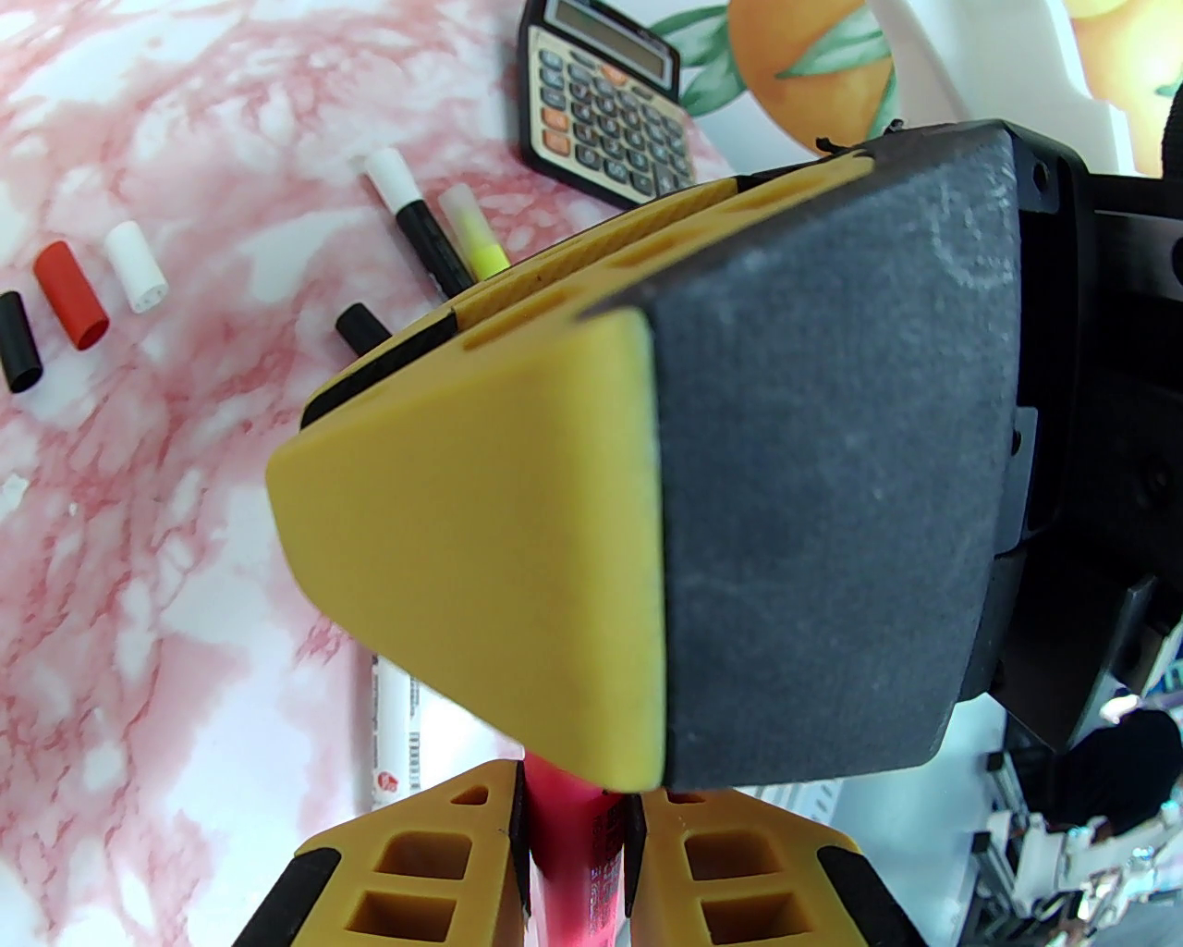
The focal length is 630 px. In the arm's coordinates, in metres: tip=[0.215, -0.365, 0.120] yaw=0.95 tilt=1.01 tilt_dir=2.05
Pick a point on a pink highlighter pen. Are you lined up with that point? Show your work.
Pink highlighter pen: at (577, 820)
Going straight down, the gripper lands at: (540, 764)
Error right in the picture: about -0.003 m
Error up in the picture: about -0.007 m
Picture right, in the arm's axes = (cos(yaw), sin(yaw)) = (cos(0.95), sin(0.95)) = (0.582, 0.813)
Picture up, in the arm's axes = (-sin(yaw), cos(yaw)) = (-0.813, 0.582)
Move = error right * picture right + error up * picture up = -0.003 * (0.582, 0.813) + (-0.007) * (-0.813, 0.582) = (0.004, -0.007) m
New position = tip + move = (0.215, -0.365) + (0.004, -0.007) = (0.219, -0.372) m
Distance to move = sqrt(0.004^2 + (-0.007)^2) = 0.008 m
Lined up (within 0.02 m)? 0.008 < 0.02, so yes
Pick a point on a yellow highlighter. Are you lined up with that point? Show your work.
Yellow highlighter: at (482, 252)
Going straight down, the gripper lands at: (540, 764)
Error right in the picture: about 0.039 m (measured parallel to the ground, though from here the point appears left of the landing spot)
Error up in the picture: about 0.194 m
Picture right, in the arm's axes = (cos(yaw), sin(yaw)) = (cos(0.95), sin(0.95)) = (0.582, 0.813)
Picture up, in the arm's axes = (-sin(yaw), cos(yaw)) = (-0.813, 0.582)
Move = error right * picture right + error up * picture up = 0.039 * (0.582, 0.813) + 0.194 * (-0.813, 0.582) = (-0.135, 0.145) m
New position = tip + move = (0.215, -0.365) + (-0.135, 0.145) = (0.080, -0.220) m
Distance to move = sqrt((-0.135)^2 + 0.145^2) = 0.198 m
Lined up (within 0.02 m)? 0.198 >= 0.02, so no
